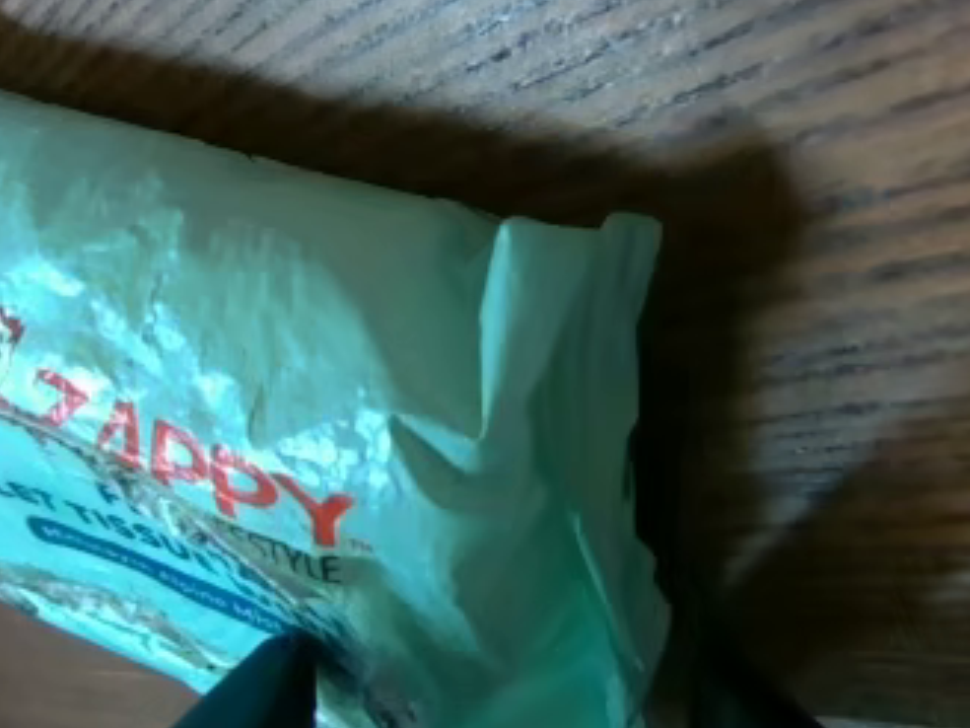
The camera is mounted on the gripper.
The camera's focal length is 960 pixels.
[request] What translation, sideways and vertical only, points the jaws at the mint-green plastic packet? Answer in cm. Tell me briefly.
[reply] 2.0 cm left and 3.7 cm up should do it.
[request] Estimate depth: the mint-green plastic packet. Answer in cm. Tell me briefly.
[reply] It's about 7.3 cm away.
